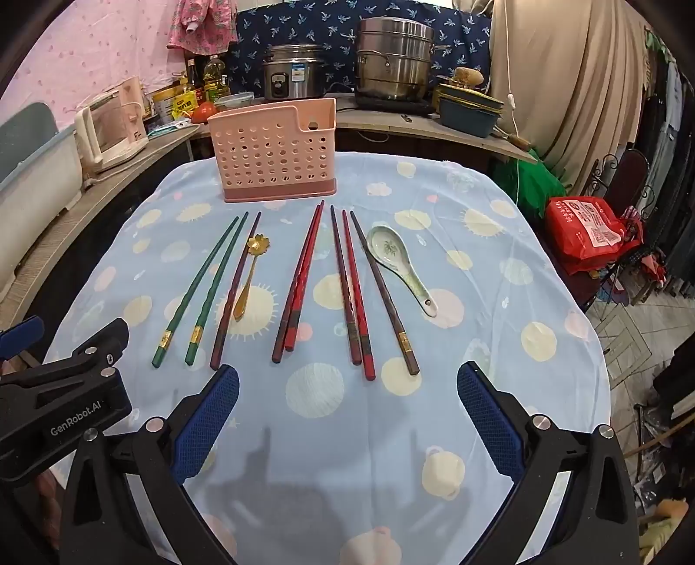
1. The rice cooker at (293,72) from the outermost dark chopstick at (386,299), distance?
95.2 cm.
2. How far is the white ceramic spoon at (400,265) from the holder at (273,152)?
23.8 cm.
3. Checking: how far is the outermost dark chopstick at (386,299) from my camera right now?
25.9 cm.
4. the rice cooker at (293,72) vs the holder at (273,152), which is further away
The rice cooker.
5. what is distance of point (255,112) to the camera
28.4 cm.
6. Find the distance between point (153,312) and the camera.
24.2 cm.
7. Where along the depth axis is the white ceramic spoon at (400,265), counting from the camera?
29.4 cm.
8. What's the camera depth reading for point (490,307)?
25.4 cm.
